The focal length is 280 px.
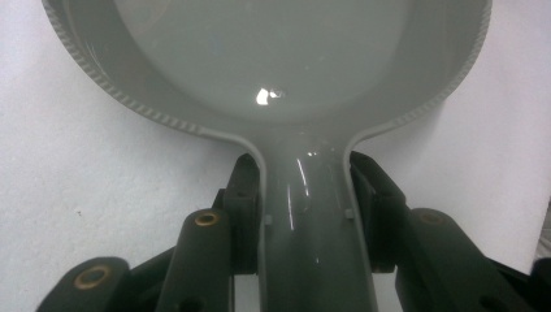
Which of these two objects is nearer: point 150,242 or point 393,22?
point 150,242

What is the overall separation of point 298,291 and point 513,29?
7.21 inches

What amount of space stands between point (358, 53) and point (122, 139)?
10.8 cm

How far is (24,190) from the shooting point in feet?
0.349

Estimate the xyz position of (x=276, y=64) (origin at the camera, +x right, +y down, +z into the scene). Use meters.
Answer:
(0.000, -0.039, 0.120)

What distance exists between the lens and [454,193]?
12.4cm

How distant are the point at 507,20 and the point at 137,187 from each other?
0.208m

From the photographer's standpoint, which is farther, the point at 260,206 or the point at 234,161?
the point at 234,161

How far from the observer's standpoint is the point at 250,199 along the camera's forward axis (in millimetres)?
73

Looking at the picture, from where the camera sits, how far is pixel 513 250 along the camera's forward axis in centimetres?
11.9

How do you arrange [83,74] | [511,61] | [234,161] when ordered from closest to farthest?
1. [234,161]
2. [83,74]
3. [511,61]

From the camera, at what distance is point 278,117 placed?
0.108 meters

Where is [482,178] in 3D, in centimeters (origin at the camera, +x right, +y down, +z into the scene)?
(9.4, 1.0, 12.7)

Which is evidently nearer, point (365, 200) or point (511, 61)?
point (365, 200)

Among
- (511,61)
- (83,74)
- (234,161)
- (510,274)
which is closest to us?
(510,274)

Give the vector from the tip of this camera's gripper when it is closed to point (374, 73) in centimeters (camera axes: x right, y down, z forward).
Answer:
(3.4, -4.4, 1.0)

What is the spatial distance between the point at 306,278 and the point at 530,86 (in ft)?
0.517

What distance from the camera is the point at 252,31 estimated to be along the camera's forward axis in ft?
0.407

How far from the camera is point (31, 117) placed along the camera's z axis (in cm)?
11.4

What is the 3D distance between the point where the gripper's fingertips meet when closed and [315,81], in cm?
4.0

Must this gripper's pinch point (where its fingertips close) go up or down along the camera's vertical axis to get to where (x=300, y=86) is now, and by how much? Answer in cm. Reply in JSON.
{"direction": "up", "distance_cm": 3.6}

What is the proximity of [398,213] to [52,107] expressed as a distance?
0.448ft

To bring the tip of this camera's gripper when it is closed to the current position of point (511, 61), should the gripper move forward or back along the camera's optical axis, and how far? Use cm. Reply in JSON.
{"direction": "forward", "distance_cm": 3.3}

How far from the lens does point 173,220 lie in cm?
10.9

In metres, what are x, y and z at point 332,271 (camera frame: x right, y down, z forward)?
(0.014, 0.029, 0.071)

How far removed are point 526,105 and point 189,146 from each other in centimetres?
16.5

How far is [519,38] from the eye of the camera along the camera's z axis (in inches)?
5.99
